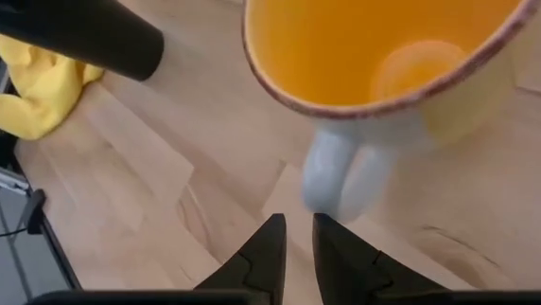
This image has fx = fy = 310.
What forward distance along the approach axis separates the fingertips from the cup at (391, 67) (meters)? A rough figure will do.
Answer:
It's 0.09 meters.
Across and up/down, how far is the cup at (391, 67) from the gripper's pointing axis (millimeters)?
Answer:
Shift 56 millimeters right and 51 millimeters up.
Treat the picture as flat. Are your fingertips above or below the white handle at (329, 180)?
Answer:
The fingertips appear below the white handle at (329, 180) in the picture.
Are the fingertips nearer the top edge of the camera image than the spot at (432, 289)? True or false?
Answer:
True.
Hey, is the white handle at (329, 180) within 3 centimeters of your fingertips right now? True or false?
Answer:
True
